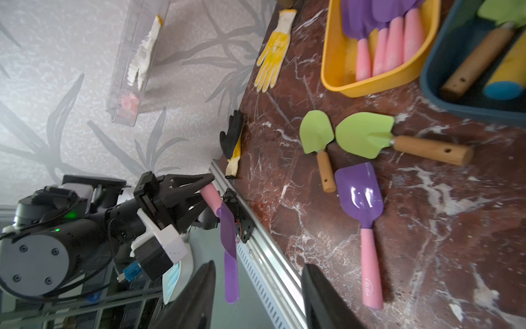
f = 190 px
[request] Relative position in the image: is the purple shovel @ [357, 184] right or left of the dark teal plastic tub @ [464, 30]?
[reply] left
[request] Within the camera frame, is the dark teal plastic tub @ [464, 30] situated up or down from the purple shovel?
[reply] up
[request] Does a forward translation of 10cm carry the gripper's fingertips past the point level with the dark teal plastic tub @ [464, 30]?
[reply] no
